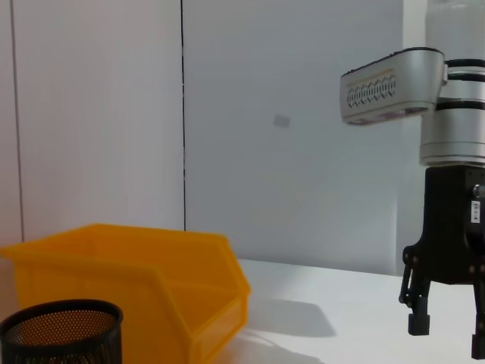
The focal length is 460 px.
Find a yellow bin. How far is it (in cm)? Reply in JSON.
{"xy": [177, 283], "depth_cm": 53.7}
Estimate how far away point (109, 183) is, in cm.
69.6
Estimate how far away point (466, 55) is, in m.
0.370
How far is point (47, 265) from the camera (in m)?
0.448
